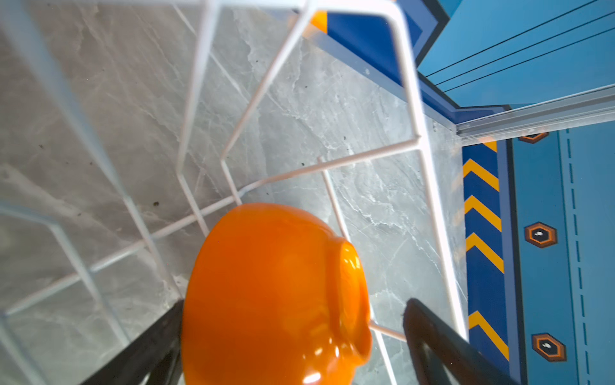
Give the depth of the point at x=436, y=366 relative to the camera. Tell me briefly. The point at x=436, y=366 sits about 8.0 cm away.
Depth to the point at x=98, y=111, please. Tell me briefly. Around 11.6 cm.
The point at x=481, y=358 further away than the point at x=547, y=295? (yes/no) No.
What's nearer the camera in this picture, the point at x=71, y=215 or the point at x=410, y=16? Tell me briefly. The nearer one is the point at x=71, y=215.
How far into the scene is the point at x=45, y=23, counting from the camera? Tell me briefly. Approximately 10.6 cm.
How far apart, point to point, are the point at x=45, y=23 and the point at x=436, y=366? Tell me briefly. I'd say 22.6 cm.
